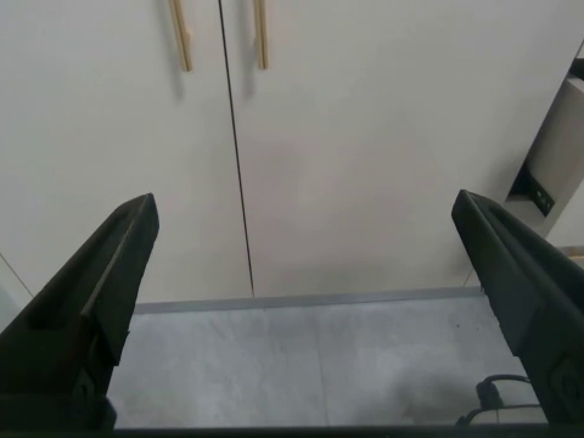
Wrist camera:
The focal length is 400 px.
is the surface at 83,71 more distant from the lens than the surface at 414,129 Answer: No
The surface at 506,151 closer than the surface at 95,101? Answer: No
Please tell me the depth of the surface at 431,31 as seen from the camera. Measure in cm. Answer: 42.1
